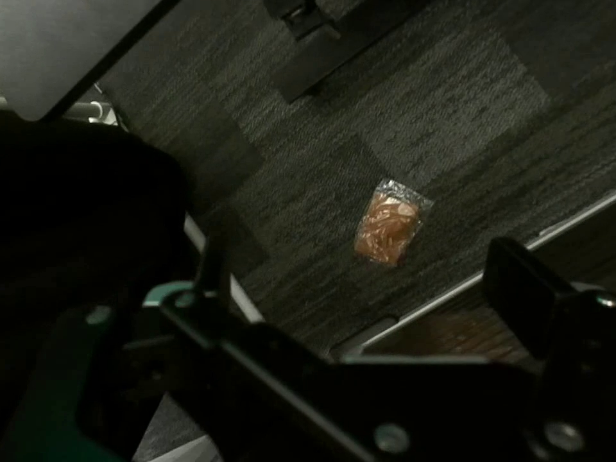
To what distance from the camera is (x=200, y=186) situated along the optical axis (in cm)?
122.9

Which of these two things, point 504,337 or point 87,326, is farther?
point 504,337

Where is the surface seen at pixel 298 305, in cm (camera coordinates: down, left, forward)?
(19.3, 2.6, 121.6)

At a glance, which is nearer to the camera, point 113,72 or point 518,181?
point 518,181

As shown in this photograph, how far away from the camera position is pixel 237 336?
9.2 centimetres

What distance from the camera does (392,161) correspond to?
1.079 m

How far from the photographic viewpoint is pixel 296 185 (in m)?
1.155

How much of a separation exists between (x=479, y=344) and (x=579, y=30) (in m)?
0.659

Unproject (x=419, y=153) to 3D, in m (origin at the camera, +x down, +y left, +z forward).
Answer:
(-0.170, -0.244, 1.058)

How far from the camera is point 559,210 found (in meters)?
0.999

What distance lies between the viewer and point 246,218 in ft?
3.978

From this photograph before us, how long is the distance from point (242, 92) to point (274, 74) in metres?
0.092

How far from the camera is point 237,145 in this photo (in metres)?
1.175

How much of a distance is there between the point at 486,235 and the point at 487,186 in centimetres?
10.7

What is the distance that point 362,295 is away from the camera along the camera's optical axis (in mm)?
1159

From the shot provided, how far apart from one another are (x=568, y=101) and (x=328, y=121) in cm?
48.0

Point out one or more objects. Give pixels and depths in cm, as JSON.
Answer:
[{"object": "orange packet", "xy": [391, 224], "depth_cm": 110.1}]

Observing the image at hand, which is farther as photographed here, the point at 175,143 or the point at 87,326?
the point at 175,143
